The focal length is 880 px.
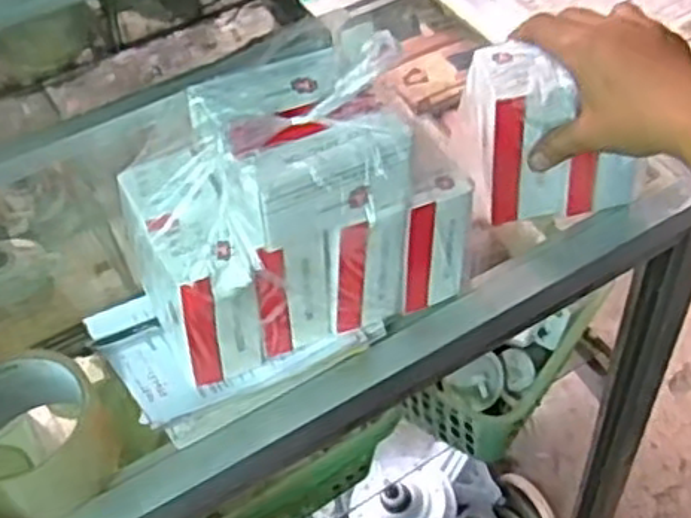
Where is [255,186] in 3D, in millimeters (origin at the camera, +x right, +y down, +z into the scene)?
(-43, -34, 443)

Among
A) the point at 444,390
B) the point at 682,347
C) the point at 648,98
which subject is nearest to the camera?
the point at 648,98

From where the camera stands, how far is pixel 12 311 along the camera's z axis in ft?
1.907

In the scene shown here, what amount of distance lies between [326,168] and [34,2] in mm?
161

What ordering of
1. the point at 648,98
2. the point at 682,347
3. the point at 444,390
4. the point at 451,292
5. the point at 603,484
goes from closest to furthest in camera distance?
the point at 648,98 < the point at 451,292 < the point at 444,390 < the point at 603,484 < the point at 682,347

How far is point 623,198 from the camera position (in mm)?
604

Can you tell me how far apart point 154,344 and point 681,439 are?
1442 mm

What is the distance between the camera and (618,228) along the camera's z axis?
60.5 cm

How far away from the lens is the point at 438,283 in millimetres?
555

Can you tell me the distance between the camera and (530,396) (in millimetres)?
753

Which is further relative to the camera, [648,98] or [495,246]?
[495,246]

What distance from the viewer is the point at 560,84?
21.03 inches

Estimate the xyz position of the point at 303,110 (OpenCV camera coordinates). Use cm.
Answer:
(-2.0, -7.5, 46.8)

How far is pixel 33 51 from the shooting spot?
50.0 centimetres

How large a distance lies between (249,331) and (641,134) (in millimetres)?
248

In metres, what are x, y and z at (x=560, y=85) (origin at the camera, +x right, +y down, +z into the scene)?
(0.131, -0.104, 0.534)

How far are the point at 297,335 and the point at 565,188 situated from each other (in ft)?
0.692

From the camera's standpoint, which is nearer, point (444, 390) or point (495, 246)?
point (495, 246)

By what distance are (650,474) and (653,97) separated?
1353 millimetres

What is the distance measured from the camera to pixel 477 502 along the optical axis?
1.272 meters

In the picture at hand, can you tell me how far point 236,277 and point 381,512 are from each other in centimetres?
77.4

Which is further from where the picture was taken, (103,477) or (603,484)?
(603,484)

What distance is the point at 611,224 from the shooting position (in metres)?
0.614
